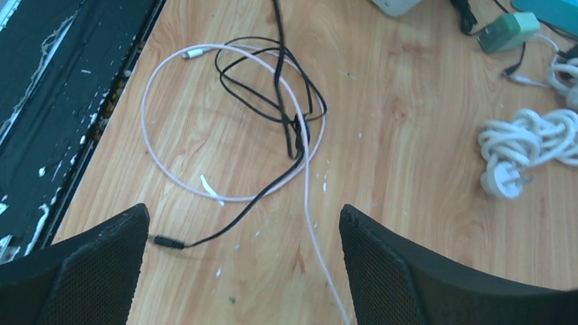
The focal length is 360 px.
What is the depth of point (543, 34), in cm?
45.9
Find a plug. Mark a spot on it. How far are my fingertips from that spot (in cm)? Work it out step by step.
Where the fingertips would meet: at (242, 214), depth ~ 14.9 cm
Plug: at (504, 181), depth ~ 32.7 cm
Ahead = object depth - fingertip depth = 32.7 - 14.9 = 17.8 cm
Right of the fingertips ~ 23.2 cm
Down from the fingertips ~ -0.6 cm
Total distance = sqrt(ahead**2 + right**2 + down**2) = sqrt(17.8**2 + 23.2**2 + (-0.6)**2) = 29.2 cm
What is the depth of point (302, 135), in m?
0.36
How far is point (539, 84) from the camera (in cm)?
42.6
